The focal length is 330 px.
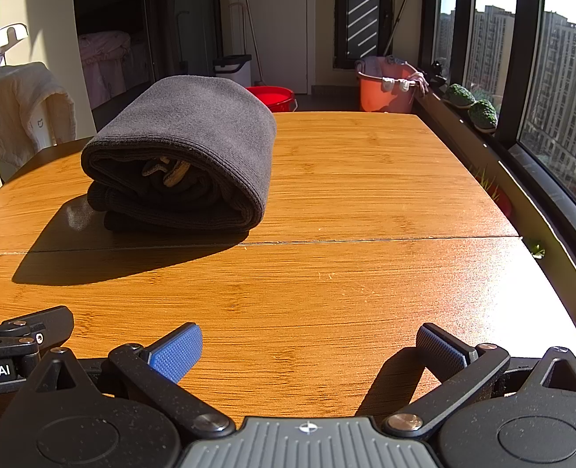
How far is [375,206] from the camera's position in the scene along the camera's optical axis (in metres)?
0.24

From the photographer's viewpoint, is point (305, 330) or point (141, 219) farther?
point (141, 219)

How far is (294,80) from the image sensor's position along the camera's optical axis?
233.7 cm

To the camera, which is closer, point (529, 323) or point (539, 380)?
point (539, 380)

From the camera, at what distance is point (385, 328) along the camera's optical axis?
159 mm

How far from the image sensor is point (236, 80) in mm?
1866

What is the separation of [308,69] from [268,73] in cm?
30.7

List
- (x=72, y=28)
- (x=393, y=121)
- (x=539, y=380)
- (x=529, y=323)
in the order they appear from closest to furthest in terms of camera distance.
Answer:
(x=539, y=380), (x=529, y=323), (x=393, y=121), (x=72, y=28)

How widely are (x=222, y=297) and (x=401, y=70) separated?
87.02 inches

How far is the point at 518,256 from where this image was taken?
19.2cm

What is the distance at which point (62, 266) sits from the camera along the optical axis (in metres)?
0.21

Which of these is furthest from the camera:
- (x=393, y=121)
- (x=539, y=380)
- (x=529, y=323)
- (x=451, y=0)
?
(x=451, y=0)

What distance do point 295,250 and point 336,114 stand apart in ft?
0.87

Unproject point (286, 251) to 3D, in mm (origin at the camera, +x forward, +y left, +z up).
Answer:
(209, 1, -11)

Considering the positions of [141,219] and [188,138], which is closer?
[188,138]

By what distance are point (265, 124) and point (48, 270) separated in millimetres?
209

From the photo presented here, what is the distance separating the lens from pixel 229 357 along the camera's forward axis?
0.492ft

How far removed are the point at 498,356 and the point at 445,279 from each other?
0.11 meters

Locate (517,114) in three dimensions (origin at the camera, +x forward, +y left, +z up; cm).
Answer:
(100.2, -88.4, 48.3)

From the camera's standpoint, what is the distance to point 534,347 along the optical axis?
136 millimetres

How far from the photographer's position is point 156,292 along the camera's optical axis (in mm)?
185

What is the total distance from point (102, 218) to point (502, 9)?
173.2 centimetres

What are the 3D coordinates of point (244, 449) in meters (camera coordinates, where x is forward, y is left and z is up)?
(0.049, 0.008, -0.038)
